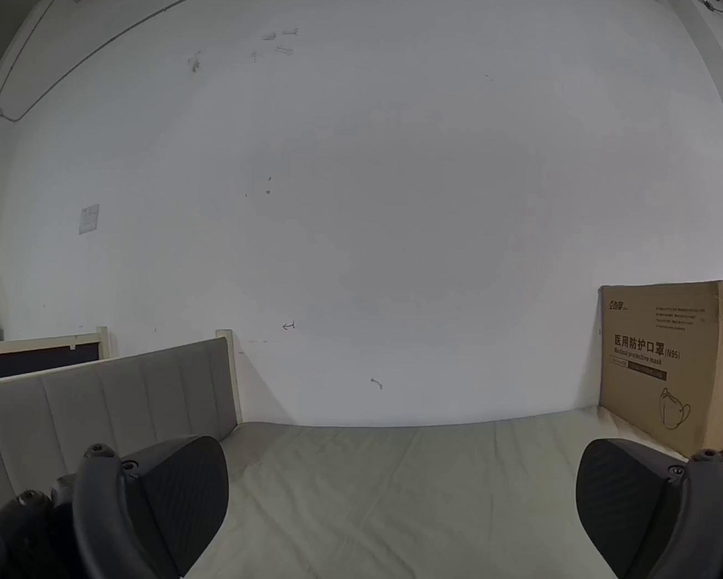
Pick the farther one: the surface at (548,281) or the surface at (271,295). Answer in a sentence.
Comparing the surface at (548,281) with the surface at (271,295), the object at greater depth is the surface at (271,295).

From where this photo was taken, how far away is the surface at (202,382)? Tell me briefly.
The surface at (202,382) is at a depth of 987 mm.

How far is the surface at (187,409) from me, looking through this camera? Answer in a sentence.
The camera sees the surface at (187,409) at a depth of 879 mm.

